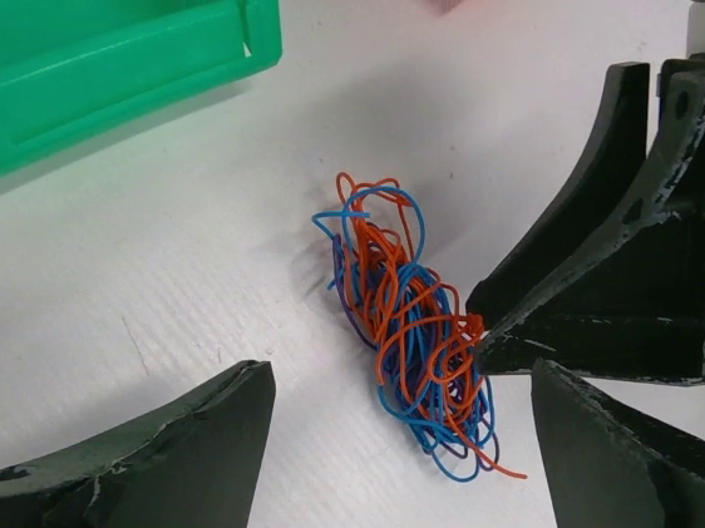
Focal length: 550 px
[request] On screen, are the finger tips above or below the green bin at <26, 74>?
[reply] below
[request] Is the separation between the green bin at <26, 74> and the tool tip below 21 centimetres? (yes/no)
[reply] yes
